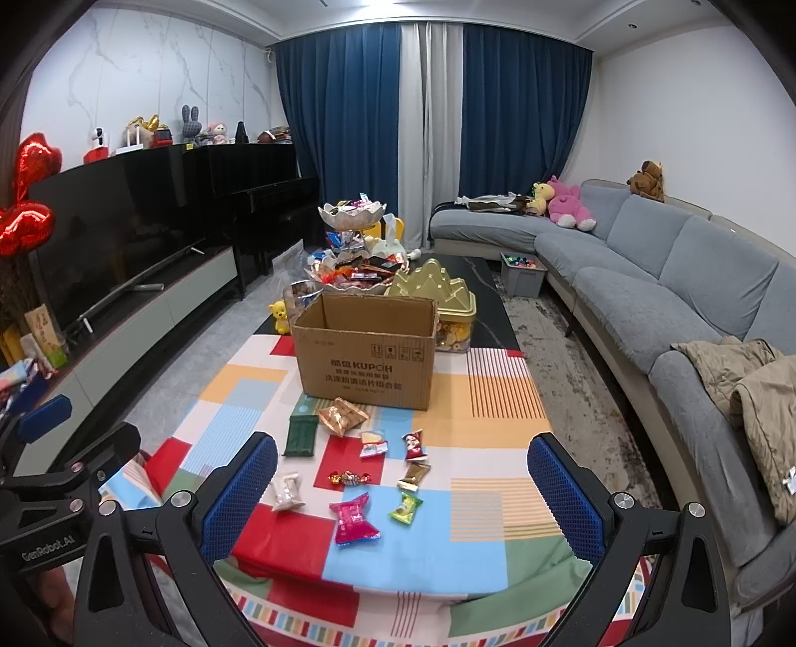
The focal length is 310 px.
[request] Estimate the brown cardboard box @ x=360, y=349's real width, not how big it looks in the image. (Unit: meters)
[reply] 0.231 meters
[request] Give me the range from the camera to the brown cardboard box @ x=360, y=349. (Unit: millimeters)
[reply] Somewhere near 477 millimeters.
